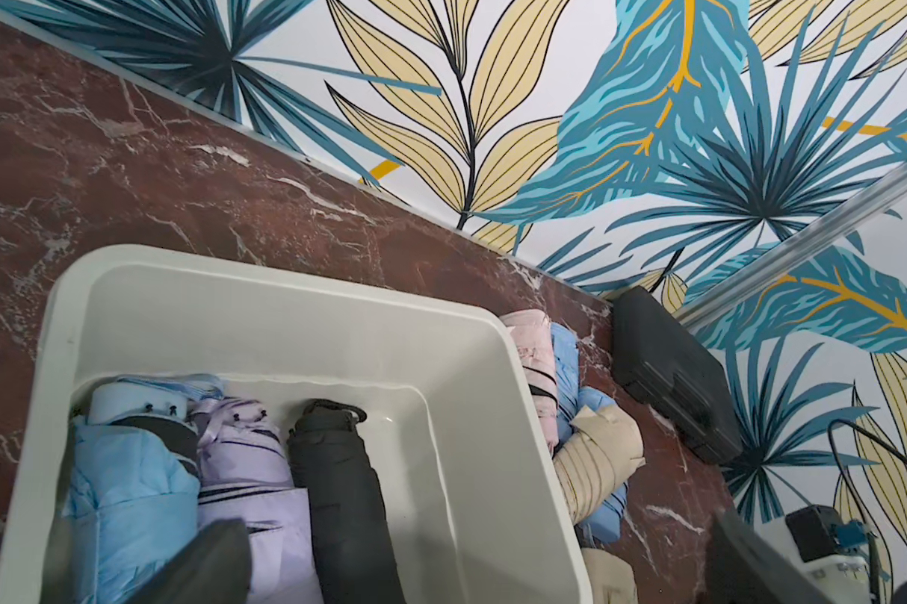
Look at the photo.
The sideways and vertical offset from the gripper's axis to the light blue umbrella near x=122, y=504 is 18.2 cm to the left and 13.9 cm down.
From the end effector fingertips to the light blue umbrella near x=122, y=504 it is 25.7 cm.
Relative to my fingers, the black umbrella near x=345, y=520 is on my left.
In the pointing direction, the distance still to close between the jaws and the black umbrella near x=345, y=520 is 16.7 cm.
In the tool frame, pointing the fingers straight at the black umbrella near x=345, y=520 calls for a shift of 8.7 cm to the left and 22.1 cm down.
